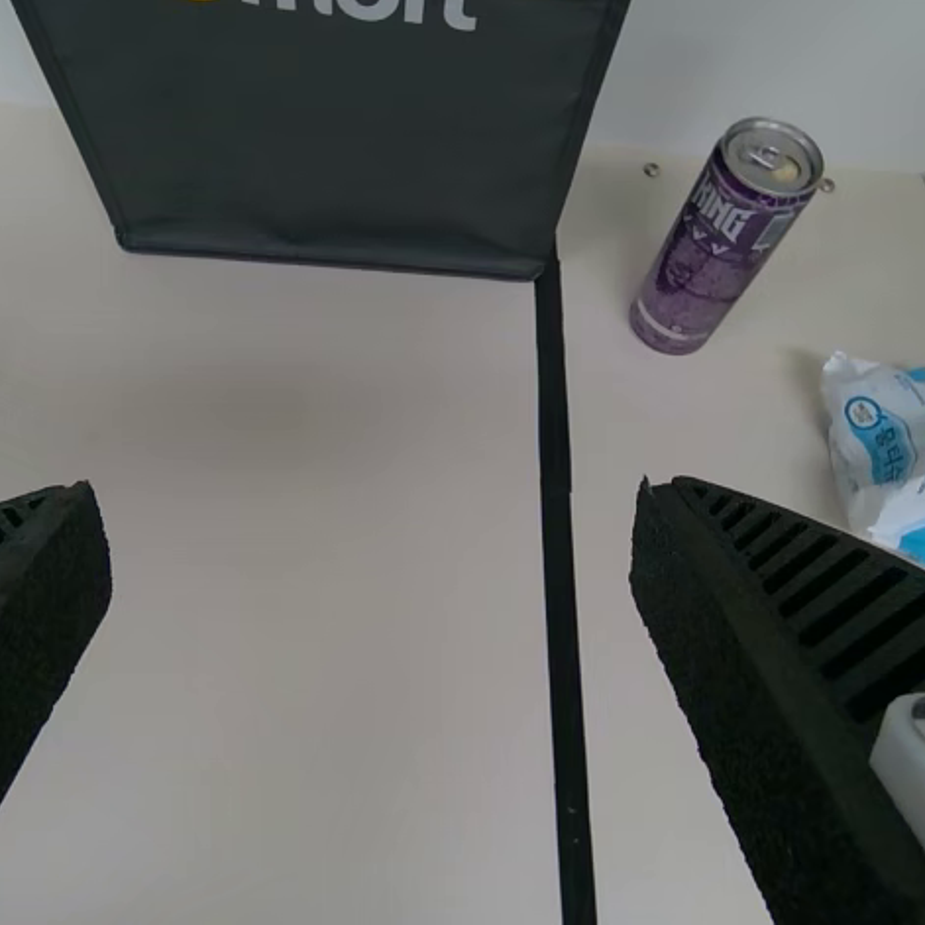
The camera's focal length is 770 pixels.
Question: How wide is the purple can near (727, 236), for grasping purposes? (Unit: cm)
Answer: Looks like 5.4 centimetres.

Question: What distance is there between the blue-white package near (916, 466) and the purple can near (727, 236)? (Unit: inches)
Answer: Roughly 6.7 inches in a straight line.

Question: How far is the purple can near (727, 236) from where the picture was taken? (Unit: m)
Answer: Looks like 0.416 metres.

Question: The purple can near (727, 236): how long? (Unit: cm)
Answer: Around 15.4 centimetres long.

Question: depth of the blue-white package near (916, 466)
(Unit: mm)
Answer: Maybe 435 millimetres.

